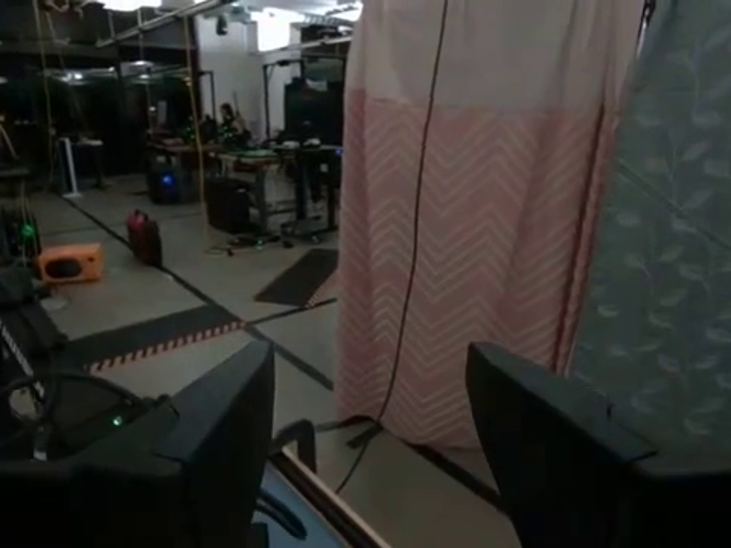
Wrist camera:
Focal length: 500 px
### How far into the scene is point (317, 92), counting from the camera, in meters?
Roughly 4.675 meters from the viewpoint.

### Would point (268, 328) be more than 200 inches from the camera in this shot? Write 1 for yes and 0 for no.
0

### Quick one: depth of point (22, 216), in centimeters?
366.7 centimeters.

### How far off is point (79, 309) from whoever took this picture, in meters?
About 3.313 meters.

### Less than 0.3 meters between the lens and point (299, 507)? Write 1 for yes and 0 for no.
0

